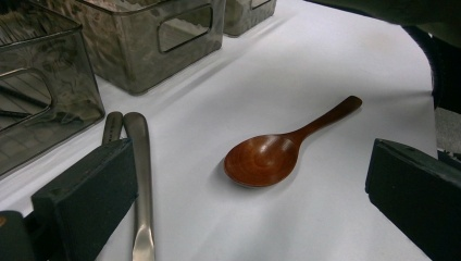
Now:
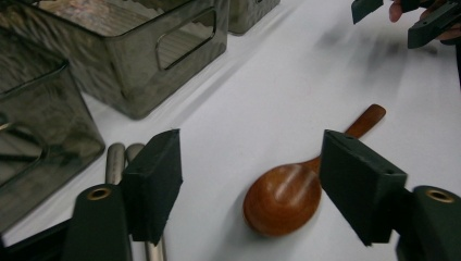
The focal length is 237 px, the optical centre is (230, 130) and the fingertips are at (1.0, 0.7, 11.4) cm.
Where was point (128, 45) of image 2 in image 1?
[133, 22]
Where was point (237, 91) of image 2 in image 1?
[228, 80]
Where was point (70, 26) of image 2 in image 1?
[83, 4]
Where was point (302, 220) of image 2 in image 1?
[278, 177]
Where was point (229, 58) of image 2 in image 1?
[223, 54]
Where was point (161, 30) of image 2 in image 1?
[163, 15]
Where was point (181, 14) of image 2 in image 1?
[181, 4]
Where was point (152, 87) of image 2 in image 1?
[152, 67]
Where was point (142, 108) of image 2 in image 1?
[141, 85]
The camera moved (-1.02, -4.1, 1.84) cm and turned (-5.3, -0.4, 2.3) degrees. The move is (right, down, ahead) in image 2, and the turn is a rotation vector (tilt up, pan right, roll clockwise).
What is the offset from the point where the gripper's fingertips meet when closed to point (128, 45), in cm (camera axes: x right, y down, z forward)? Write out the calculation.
Same point in image 1: (133, 22)
Lens distortion: small
Corrected for the turn = (133, 22) rotated by (5.3, 0.4, -2.3) degrees = (125, -1)
Shift in y = -1 - 45 = -46 px
Pixels from centre = -1 - 130 = -131 px
Depth = (focal length · move down - pixels from centre · move ahead) / shift = (237 · (-4.1) - (-131) · 1.84) / (-46) = (-971.7 - (-241.04)) / (-46) = -730.66 / (-46) = 15.9 cm
Right of the camera = (x - centre x) · depth / focal length = (128 - 230) · 15.9 / 237 = -6.8 cm
Down from the camera = (y - centre y) · depth / focal length = (45 - 130) · 15.9 / 237 = -5.7 cm
From the fingertips = (right, down, depth) - fingertips = (-6.8, -5.7, 15.9) - (1.0, 0.7, 11.4) = (-7.8, -6.4, 4.5) cm
Between the fingers? no
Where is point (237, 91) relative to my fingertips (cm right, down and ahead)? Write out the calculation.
Same point in image 1: (228, 80)
Lens distortion: small
Corrected for the turn = (228, 80) rotated by (5.3, 0.4, -2.3) degrees = (227, 57)
Shift in y = 57 - 91 = -34 px
Pixels from centre = 57 - 130 = -73 px
Depth = (focal length · move down - pixels from centre · move ahead) / shift = (237 · (-4.1) - (-73) · 1.84) / (-34) = (-971.7 - (-134.32)) / (-34) = -837.38 / (-34) = 24.6 cm
Right of the camera = (x - centre x) · depth / focal length = (237 - 230) · 24.6 / 237 = 0.7 cm
Down from the camera = (y - centre y) · depth / focal length = (91 - 130) · 24.6 / 237 = -4.0 cm
From the fingertips = (right, down, depth) - fingertips = (0.7, -4.0, 24.6) - (1.0, 0.7, 11.4) = (-0.3, -4.7, 13.2) cm
Between the fingers? no
